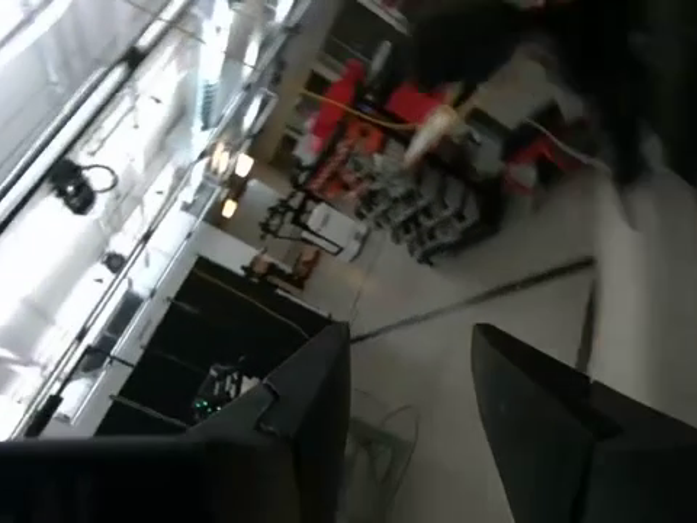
The distance between the camera and the spot at column 87, row 331 comes out to 462 cm.
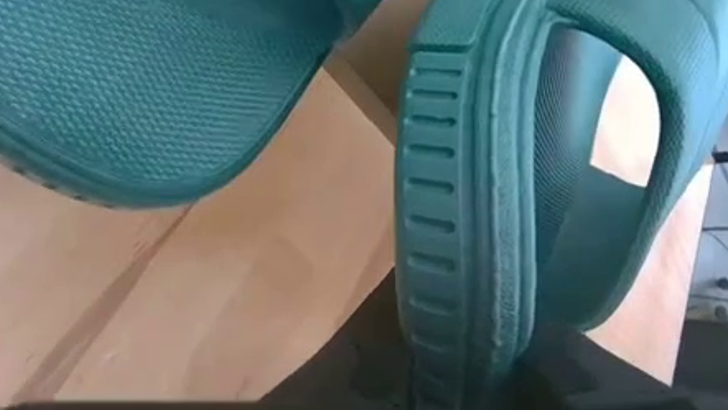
The distance between the camera and the spot at column 308, row 186 comes out to 32 cm.
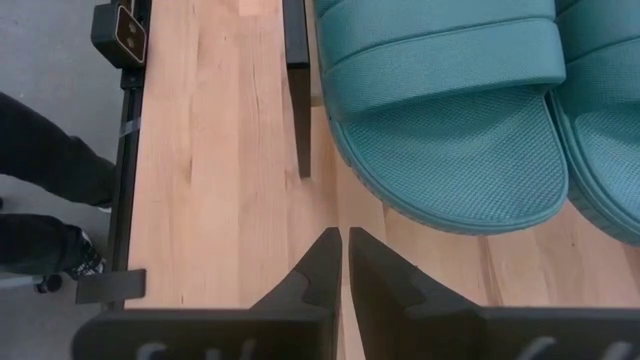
The distance between the camera and the spot at column 554, row 280 comes out to 29 cm.
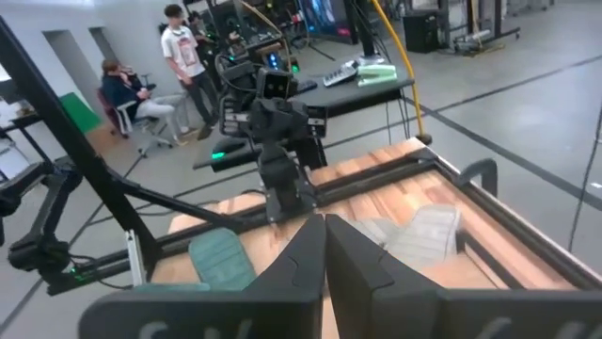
The distance between the camera and the spot at column 447, row 72 comes out to 386 cm.
